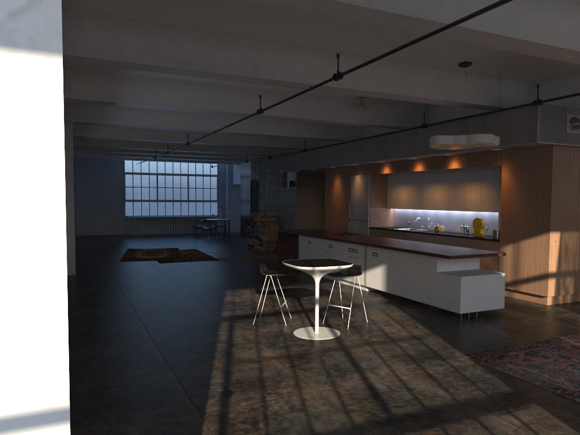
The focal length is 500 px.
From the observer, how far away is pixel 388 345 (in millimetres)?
6120

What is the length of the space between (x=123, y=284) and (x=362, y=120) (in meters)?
6.20

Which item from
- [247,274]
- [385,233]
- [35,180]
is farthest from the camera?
[385,233]

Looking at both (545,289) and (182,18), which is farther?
(545,289)

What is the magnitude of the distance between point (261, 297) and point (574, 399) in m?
5.64

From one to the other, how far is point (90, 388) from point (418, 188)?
9.34m

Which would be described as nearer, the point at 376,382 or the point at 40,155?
the point at 40,155

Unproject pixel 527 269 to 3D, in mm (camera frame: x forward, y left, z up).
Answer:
(8828, -3807, -719)

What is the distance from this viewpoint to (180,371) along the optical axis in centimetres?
516

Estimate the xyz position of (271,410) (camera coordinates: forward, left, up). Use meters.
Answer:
(4.22, 0.34, -1.53)

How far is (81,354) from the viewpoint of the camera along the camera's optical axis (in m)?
5.68

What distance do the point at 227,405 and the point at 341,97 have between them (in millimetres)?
7937

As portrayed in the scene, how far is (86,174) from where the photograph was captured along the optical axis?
23.3 meters

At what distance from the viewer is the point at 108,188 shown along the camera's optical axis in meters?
23.8

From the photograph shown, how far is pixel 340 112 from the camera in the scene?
1092 centimetres

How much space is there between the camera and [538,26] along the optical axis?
210 inches

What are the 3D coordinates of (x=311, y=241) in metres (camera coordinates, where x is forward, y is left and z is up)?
(11.75, -0.01, -0.29)

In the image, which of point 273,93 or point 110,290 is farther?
point 273,93

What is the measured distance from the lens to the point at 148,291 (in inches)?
374

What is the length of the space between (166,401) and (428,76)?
6.48 m

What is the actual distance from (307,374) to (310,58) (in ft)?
15.0

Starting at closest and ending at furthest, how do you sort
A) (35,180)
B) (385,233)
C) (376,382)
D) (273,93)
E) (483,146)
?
(35,180)
(376,382)
(483,146)
(273,93)
(385,233)

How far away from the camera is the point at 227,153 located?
738 inches
